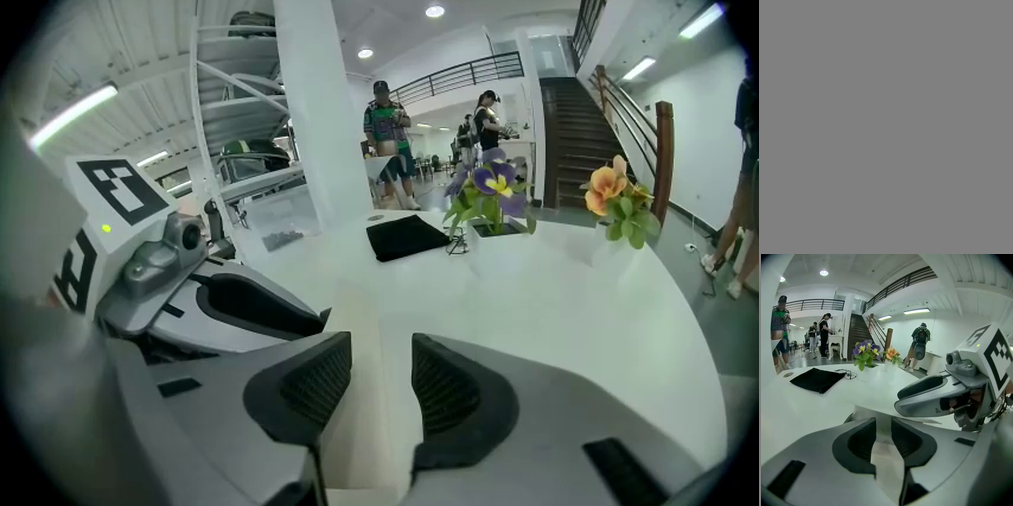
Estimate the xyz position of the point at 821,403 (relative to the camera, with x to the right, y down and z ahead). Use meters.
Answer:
(-0.172, 0.061, 0.150)

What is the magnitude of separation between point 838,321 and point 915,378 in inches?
190.35

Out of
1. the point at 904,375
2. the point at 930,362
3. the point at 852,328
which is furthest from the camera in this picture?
the point at 930,362

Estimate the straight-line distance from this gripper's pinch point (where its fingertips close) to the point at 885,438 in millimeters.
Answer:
56

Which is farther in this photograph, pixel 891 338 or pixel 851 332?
pixel 891 338

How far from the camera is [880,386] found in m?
0.283

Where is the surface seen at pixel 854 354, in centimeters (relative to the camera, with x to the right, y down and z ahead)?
(-10.3, -8.3, 22.1)

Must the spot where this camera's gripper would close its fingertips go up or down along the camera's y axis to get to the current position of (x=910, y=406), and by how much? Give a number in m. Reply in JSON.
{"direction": "up", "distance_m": 0.022}

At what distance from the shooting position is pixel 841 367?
384 mm

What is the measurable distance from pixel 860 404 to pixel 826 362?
239.0 cm

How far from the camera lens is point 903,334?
3328 mm

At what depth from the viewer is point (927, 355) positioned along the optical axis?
8.610 feet

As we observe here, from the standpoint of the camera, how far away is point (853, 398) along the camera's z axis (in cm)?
19.9

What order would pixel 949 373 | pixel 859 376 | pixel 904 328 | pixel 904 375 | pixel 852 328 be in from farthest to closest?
pixel 904 328
pixel 852 328
pixel 904 375
pixel 859 376
pixel 949 373

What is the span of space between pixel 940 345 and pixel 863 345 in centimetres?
300.5

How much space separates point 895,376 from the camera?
421 millimetres

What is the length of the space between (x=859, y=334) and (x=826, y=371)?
3.626 metres

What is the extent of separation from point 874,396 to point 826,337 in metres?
3.056

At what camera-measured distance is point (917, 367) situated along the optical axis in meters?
2.786

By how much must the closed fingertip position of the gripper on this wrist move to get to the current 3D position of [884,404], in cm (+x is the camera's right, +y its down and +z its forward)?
(-0.9, 1.4, 9.6)

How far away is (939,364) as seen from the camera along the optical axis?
7.146ft

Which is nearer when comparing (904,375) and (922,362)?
(904,375)

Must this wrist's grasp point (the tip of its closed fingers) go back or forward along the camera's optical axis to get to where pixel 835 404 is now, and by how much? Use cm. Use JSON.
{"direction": "forward", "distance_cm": 5.4}

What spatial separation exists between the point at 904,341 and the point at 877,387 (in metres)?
3.730

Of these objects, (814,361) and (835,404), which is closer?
(835,404)

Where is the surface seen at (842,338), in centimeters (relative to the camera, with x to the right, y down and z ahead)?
(-135.8, -131.3, 193.2)

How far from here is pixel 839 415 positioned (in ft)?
0.457
